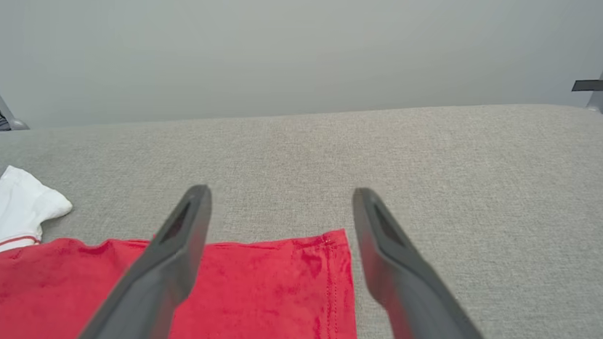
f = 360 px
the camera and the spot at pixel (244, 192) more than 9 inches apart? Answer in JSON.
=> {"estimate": true}
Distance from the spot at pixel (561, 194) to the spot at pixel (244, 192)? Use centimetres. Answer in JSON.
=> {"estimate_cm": 27.6}
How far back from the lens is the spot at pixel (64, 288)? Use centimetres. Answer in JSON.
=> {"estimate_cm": 25.8}
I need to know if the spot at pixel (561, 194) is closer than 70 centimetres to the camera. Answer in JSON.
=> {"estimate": true}
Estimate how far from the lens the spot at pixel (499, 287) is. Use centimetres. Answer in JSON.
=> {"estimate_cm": 25.3}
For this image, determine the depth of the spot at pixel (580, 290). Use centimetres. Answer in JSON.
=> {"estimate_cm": 25.1}
